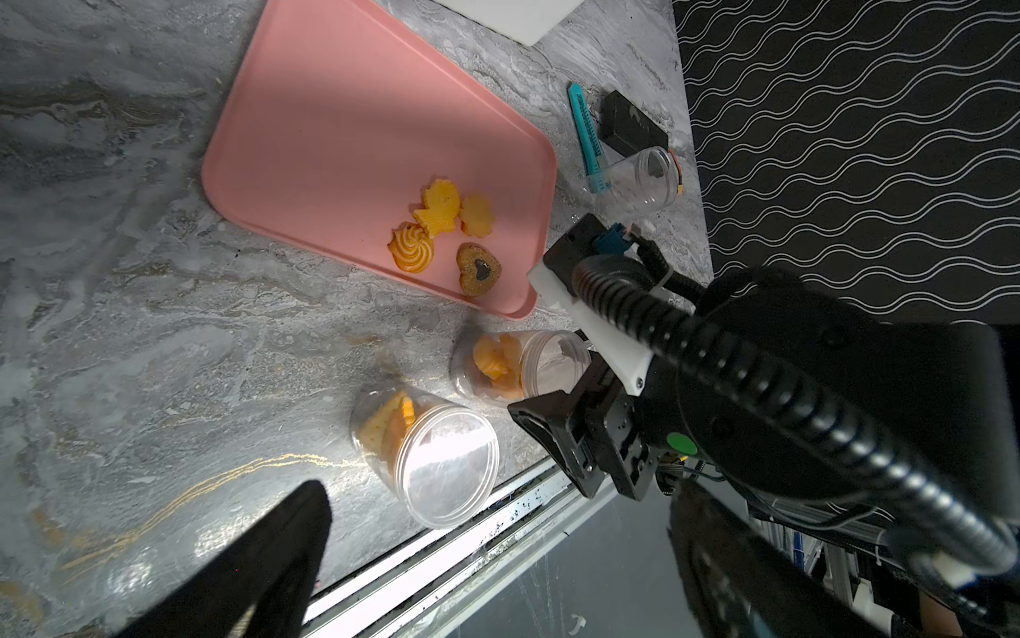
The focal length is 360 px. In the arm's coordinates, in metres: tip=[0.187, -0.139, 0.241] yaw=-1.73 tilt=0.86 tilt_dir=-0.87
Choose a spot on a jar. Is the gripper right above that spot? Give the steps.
Jar: pixel (426, 444)
Going straight down, the gripper lands at: (323, 409)
Offset right in the picture ≈ 0.031 m
Offset up in the picture ≈ -0.008 m
Picture right, in the arm's axes = (cos(yaw), sin(yaw)) = (cos(-1.73), sin(-1.73)) = (-0.159, -0.987)
Picture up, in the arm's axes = (-sin(yaw), cos(yaw)) = (0.987, -0.159)
Move = offset right * picture right + offset up * picture up = 0.031 * (-0.159, -0.987) + (-0.008) * (0.987, -0.159) = (-0.013, -0.029) m
Target = tip + move = (0.187, -0.139) + (-0.013, -0.029) = (0.174, -0.168) m
Distance to move = sqrt((-0.013)^2 + (-0.029)^2) = 0.032 m
Lined up (within 0.02 m)? 0.032 >= 0.02, so no
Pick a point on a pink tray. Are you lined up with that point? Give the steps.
Pink tray: pixel (356, 116)
Going straight down, the gripper lands at: (323, 409)
Offset right in the picture ≈ 0.009 m
Offset up in the picture ≈ 0.228 m
Picture right, in the arm's axes = (cos(yaw), sin(yaw)) = (cos(-1.73), sin(-1.73)) = (-0.159, -0.987)
Picture up, in the arm's axes = (-sin(yaw), cos(yaw)) = (0.987, -0.159)
Move = offset right * picture right + offset up * picture up = 0.009 * (-0.159, -0.987) + 0.228 * (0.987, -0.159) = (0.224, -0.045) m
Target = tip + move = (0.187, -0.139) + (0.224, -0.045) = (0.411, -0.184) m
Distance to move = sqrt(0.224^2 + (-0.045)^2) = 0.228 m
Lined up (within 0.02 m)? 0.228 >= 0.02, so no
